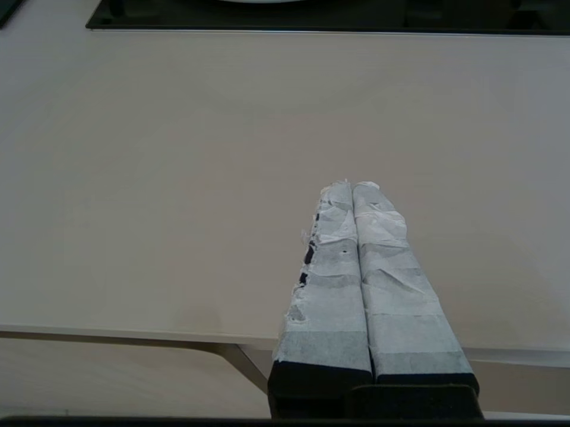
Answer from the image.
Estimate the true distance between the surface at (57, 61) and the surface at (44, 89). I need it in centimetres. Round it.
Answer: 4 centimetres
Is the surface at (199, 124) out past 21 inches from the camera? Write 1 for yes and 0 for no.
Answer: 0
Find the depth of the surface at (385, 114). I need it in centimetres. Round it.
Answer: Close to 30 centimetres.
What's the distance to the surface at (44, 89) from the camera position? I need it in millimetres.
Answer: The camera is 351 millimetres from the surface at (44, 89).
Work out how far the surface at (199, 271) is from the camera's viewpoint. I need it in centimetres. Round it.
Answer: Roughly 24 centimetres from the viewpoint.
